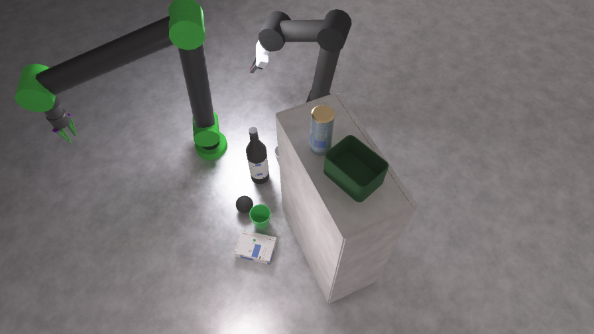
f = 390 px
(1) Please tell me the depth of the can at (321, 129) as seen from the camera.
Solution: 2.9 ft
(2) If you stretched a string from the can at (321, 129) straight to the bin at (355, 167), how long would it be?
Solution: 0.5 ft
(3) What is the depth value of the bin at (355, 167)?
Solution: 3.1 ft
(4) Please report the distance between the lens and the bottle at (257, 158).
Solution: 4.7 ft
